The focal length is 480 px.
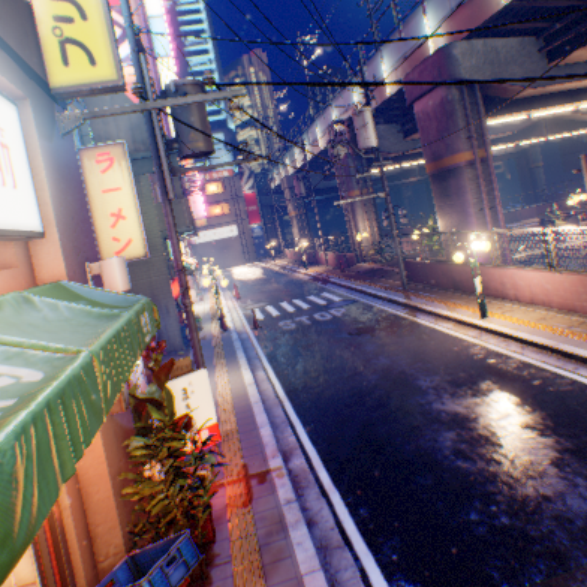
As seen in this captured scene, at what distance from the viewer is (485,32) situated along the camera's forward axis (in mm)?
17632

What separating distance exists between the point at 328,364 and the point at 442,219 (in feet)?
35.8

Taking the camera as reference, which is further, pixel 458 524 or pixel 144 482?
pixel 458 524

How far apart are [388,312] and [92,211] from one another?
35.0 feet

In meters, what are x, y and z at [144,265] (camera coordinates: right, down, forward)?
(-5.40, -1.10, 17.38)

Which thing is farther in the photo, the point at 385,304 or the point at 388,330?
the point at 385,304

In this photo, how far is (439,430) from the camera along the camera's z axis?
836cm

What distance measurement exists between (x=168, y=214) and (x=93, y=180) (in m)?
4.19

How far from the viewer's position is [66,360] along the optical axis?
2.40m

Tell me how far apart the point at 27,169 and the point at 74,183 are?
1224 millimetres

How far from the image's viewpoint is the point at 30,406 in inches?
66.7

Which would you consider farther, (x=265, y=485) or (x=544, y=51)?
(x=544, y=51)

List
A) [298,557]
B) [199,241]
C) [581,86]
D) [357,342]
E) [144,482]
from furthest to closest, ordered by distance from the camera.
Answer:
[199,241]
[581,86]
[357,342]
[298,557]
[144,482]

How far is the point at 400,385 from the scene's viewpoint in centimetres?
1066

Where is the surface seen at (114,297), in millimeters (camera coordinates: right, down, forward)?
(-1759, 7, 4753)

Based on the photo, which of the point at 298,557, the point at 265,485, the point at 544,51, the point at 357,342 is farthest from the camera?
the point at 544,51

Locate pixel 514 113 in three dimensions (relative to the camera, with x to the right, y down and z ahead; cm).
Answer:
(935, -770, 1943)

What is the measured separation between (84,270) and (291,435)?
211 inches

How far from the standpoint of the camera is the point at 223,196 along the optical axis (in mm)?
63090

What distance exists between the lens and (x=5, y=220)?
12.4 feet

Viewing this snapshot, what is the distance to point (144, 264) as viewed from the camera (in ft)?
57.0

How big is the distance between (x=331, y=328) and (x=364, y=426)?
815 cm

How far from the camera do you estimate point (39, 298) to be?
3614mm
